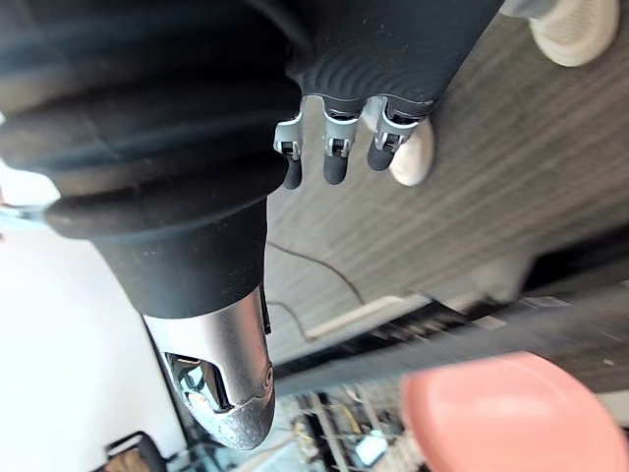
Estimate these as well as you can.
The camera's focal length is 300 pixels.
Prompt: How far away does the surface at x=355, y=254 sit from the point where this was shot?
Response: 92 cm

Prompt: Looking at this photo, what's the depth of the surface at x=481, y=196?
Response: 63 cm

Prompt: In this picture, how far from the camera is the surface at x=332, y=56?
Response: 7 cm

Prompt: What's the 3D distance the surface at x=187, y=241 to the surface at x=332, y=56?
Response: 5 cm

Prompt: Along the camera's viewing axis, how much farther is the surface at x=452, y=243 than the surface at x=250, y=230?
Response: 60 cm

